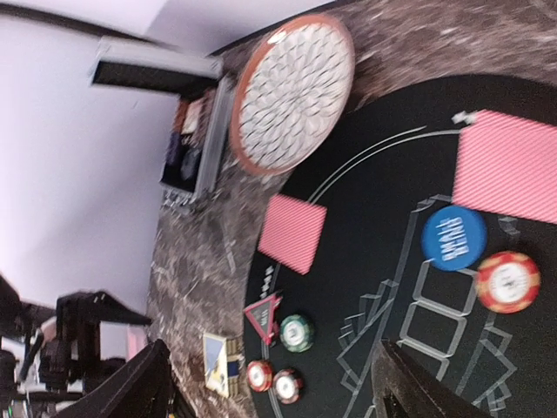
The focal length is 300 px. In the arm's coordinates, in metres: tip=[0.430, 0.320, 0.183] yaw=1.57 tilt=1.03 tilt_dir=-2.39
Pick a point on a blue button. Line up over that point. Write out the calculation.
Blue button: pixel (453, 237)
Going straight down, the gripper lands at: (433, 307)
Gap right in the picture ≈ 0.021 m
Gap up in the picture ≈ 0.052 m
Picture right, in the arm's axes = (cos(yaw), sin(yaw)) = (cos(1.57), sin(1.57)) = (0.001, 1.000)
Picture up, in the arm's axes = (-sin(yaw), cos(yaw)) = (-1.000, 0.001)
Move = gap right × picture right + gap up × picture up = 0.021 × (0.001, 1.000) + 0.052 × (-1.000, 0.001) = (-0.052, 0.021) m
New position = tip + move = (0.430, 0.320) + (-0.052, 0.021) = (0.378, 0.341) m
Distance to move = √((-0.052)² + 0.021²) = 0.056 m
Lined up already (within 0.02 m)? 0.056 ≥ 0.02, so no
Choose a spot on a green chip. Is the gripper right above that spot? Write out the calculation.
Green chip: pixel (297, 330)
Going straight down, the gripper lands at: (433, 307)
Gap right in the picture ≈ -0.143 m
Gap up in the picture ≈ -0.026 m
Picture right, in the arm's axes = (cos(yaw), sin(yaw)) = (cos(1.57), sin(1.57)) = (0.001, 1.000)
Picture up, in the arm's axes = (-sin(yaw), cos(yaw)) = (-1.000, 0.001)
Move = gap right × picture right + gap up × picture up = -0.143 × (0.001, 1.000) + (-0.026) × (-1.000, 0.001) = (0.026, -0.143) m
New position = tip + move = (0.430, 0.320) + (0.026, -0.143) = (0.456, 0.177) m
Distance to move = √(0.026² + (-0.143)²) = 0.145 m
Lined up (within 0.02 m)? 0.145 ≥ 0.02, so no
